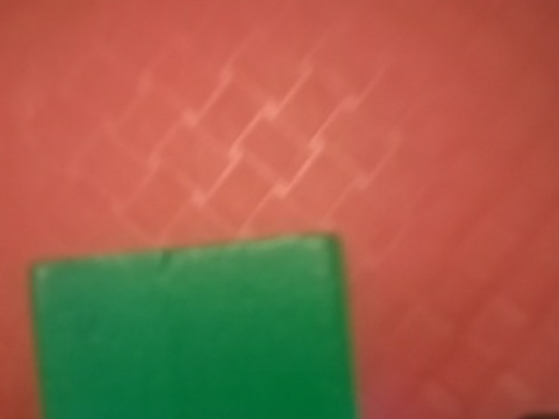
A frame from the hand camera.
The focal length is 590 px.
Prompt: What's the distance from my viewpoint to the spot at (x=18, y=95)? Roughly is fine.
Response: 3 in

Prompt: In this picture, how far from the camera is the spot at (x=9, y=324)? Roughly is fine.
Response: 3 in

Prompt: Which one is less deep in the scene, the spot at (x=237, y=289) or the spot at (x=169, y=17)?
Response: the spot at (x=237, y=289)

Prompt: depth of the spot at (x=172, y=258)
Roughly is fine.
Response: 2 in

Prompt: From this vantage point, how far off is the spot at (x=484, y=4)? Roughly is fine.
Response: 4 in

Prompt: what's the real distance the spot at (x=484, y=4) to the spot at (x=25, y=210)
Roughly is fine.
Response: 3 in

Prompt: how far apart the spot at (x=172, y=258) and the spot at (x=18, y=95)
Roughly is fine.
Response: 2 in

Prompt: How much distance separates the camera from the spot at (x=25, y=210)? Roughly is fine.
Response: 3 in

